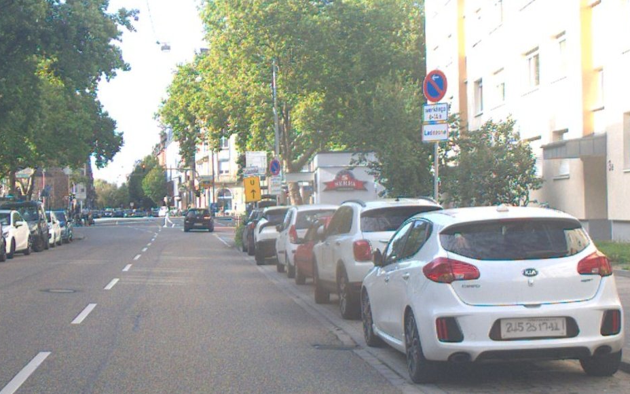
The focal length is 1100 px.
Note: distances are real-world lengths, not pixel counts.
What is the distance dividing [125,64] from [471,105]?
1461cm

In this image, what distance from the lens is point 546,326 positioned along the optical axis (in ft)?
30.3

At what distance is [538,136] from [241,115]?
1571 inches

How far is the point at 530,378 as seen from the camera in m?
9.56

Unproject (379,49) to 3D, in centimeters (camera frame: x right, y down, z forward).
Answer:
(445, -992, 7823)

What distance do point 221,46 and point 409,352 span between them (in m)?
65.1

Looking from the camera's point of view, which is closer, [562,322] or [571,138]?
[562,322]

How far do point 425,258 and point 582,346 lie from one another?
4.91 ft

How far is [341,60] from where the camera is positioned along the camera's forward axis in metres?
75.3

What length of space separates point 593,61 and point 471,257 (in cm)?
2317

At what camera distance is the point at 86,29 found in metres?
44.6

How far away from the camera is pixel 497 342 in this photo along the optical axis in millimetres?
9255

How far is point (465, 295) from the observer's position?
30.5 feet

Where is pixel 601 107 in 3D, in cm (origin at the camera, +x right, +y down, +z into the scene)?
(774, -231, 3079)

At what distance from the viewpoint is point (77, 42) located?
44.9 meters

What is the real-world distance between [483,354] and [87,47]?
123 feet

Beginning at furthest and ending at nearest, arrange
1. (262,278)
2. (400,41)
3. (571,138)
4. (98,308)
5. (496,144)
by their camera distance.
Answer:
(400,41) → (496,144) → (571,138) → (262,278) → (98,308)

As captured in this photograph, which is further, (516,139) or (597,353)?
(516,139)

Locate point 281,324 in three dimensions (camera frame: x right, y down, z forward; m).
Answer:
(-0.45, 1.61, 14.54)

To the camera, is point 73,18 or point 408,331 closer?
point 408,331

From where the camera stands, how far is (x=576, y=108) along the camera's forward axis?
3199cm

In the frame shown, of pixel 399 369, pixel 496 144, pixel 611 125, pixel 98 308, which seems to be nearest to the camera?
pixel 399 369

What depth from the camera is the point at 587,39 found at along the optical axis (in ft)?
102
